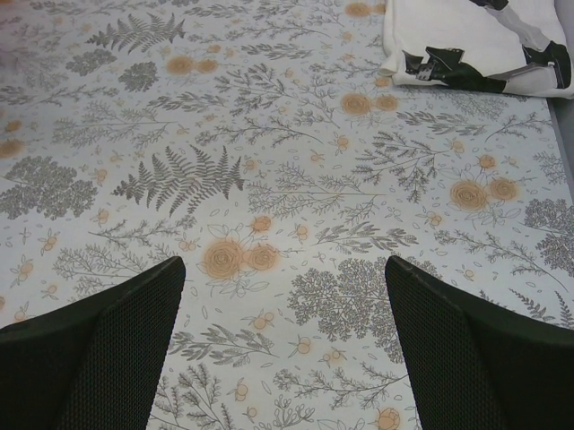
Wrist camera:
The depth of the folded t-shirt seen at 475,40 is 464 mm.
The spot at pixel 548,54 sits 452 mm from the camera.
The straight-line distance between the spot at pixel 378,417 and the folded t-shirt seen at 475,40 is 473 mm.
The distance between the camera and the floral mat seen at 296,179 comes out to 411 mm.
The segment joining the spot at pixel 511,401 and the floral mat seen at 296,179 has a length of 356 mm.
